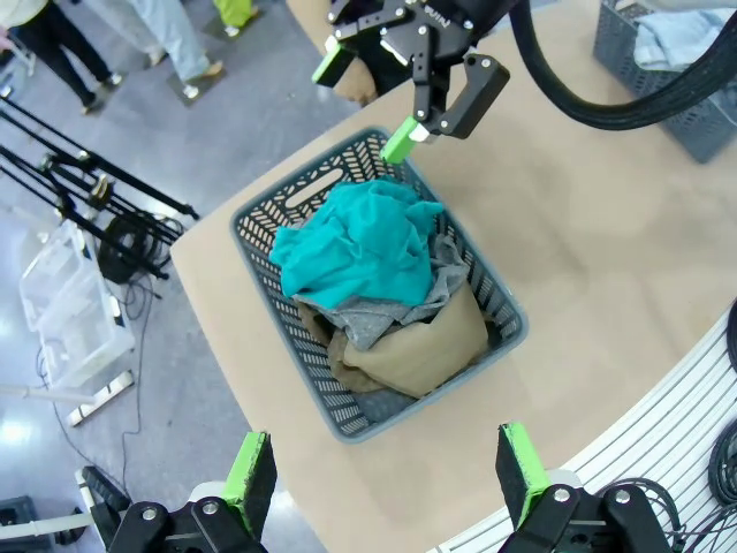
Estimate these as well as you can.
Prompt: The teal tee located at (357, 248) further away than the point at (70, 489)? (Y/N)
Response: N.

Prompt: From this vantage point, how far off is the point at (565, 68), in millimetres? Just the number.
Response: 585

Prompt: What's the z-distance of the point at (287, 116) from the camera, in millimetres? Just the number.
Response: 1731

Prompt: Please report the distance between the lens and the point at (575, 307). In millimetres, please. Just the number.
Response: 494

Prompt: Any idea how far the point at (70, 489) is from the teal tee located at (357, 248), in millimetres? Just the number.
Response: 2148

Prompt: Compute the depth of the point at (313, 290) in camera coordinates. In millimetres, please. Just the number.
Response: 385

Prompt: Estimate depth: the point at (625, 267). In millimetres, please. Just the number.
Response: 490

